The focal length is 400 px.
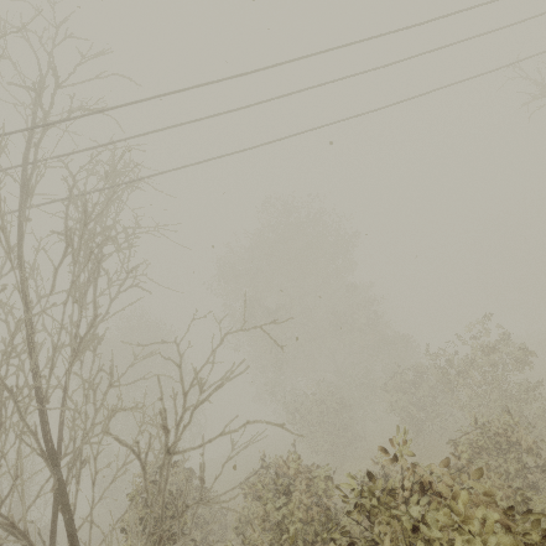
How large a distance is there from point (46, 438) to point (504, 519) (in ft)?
20.4

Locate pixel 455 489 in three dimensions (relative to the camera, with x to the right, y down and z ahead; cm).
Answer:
(170, 206, 412)

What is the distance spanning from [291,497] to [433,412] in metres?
12.0

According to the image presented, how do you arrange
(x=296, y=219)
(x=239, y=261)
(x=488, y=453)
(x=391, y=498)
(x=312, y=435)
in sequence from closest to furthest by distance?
1. (x=391, y=498)
2. (x=488, y=453)
3. (x=312, y=435)
4. (x=296, y=219)
5. (x=239, y=261)

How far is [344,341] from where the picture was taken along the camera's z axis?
27286mm

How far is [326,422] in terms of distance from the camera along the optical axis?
21535 millimetres

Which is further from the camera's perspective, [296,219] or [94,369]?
[94,369]

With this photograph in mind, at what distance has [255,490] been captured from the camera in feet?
35.6

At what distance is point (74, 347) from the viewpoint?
7.48 meters

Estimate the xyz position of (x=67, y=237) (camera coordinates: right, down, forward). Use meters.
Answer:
(-4.02, -0.70, 7.28)

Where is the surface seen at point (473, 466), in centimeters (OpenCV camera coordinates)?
(325, 318, 714)

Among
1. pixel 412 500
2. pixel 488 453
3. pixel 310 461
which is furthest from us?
pixel 310 461

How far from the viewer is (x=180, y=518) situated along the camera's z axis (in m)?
5.60

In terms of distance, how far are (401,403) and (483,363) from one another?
16.6 feet

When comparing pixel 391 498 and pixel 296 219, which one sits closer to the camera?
pixel 391 498

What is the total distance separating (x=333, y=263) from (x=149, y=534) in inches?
1071

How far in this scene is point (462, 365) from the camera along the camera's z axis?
15789 millimetres

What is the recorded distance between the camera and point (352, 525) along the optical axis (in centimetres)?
686

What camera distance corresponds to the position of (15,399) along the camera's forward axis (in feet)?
19.0

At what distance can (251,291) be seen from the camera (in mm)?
28415

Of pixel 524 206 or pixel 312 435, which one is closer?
pixel 312 435
